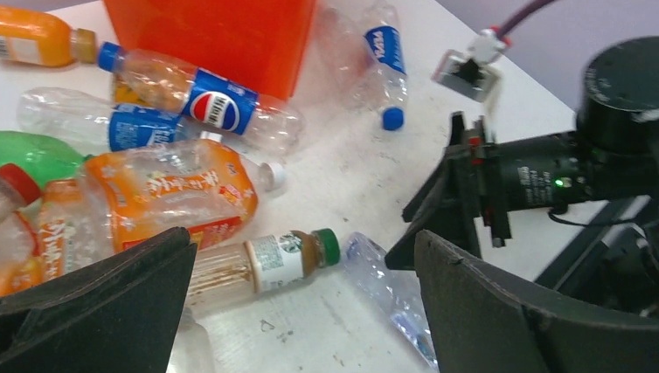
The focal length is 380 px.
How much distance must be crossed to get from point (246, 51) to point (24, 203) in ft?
0.879

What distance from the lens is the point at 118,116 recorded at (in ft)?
1.281

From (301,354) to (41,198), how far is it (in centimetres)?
29.2

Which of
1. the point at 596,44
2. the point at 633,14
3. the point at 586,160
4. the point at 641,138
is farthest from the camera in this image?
the point at 596,44

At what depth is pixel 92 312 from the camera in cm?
7.9

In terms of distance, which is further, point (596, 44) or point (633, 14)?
point (596, 44)

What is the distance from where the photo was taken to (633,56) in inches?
8.68

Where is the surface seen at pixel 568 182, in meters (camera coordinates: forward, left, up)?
(0.275, -0.171, 0.003)

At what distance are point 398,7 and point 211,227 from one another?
0.586 meters

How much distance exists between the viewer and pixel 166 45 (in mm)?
449

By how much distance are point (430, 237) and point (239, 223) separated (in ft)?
0.871

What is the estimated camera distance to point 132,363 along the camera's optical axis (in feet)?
0.319

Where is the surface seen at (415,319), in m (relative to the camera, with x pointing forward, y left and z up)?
(0.375, -0.085, -0.132)

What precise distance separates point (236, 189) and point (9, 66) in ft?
1.219

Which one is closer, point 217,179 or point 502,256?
point 217,179

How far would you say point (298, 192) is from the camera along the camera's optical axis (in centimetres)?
46.2

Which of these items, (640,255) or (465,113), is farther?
(465,113)

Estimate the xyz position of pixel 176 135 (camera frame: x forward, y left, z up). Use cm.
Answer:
(40.2, 16.6, 5.5)

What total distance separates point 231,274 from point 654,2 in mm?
700

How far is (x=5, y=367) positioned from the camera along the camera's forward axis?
57 millimetres

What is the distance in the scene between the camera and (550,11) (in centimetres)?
67.1

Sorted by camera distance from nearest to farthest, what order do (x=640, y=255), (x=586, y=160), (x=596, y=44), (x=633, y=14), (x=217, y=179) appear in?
(x=586, y=160)
(x=217, y=179)
(x=640, y=255)
(x=633, y=14)
(x=596, y=44)

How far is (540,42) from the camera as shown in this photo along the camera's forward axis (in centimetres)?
70.3
